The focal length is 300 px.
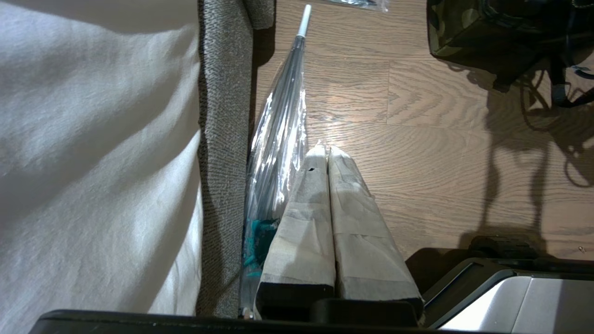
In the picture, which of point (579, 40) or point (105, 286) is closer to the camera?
point (105, 286)

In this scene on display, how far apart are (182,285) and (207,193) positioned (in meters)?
0.095

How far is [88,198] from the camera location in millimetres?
147

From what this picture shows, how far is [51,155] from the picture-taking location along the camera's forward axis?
12.2cm

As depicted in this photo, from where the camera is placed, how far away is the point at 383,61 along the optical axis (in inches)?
23.62

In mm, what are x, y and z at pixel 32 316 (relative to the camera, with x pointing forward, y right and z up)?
(117, -103, -57)

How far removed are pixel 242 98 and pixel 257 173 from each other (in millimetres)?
156

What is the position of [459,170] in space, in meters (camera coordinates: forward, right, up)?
(0.593, 0.326, 0.002)

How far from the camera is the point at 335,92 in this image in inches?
23.72

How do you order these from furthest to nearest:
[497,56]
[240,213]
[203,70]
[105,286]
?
[497,56] > [240,213] > [203,70] > [105,286]

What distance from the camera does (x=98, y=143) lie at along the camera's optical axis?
14.8 centimetres

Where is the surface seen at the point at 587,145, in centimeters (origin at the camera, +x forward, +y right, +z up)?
(58.9, 58.1, 5.1)

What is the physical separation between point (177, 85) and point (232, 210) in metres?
0.206

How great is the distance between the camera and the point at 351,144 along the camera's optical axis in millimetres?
599

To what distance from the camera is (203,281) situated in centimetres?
29.6

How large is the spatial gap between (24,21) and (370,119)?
551 mm

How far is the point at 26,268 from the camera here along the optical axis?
0.117 m

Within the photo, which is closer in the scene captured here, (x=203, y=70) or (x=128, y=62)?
(x=128, y=62)

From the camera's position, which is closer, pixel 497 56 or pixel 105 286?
pixel 105 286

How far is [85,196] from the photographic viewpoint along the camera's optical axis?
14.5 cm

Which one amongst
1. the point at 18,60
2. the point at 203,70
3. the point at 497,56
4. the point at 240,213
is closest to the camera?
the point at 18,60

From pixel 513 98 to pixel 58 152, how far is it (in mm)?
721

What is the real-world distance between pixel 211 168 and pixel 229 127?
0.078 meters
